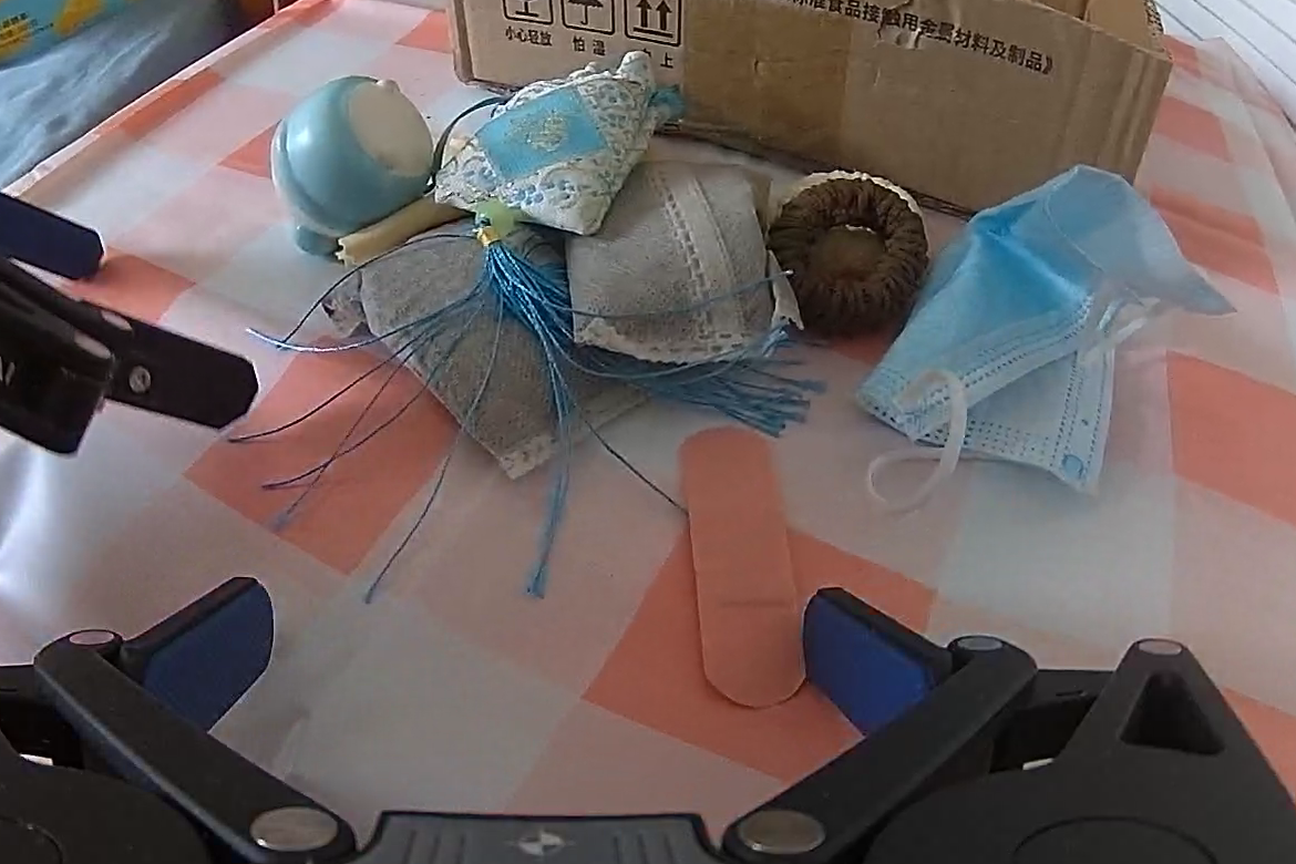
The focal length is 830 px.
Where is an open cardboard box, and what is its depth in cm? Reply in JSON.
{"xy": [803, 14], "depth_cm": 22.2}
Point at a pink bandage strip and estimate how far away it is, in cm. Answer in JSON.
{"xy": [733, 568], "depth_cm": 16.1}
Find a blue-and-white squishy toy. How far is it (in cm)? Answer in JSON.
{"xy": [342, 153], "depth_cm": 20.9}
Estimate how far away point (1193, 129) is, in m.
0.288
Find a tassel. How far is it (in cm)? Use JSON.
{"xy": [528, 290], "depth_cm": 19.1}
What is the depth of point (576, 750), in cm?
13.7
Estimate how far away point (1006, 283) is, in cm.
19.4
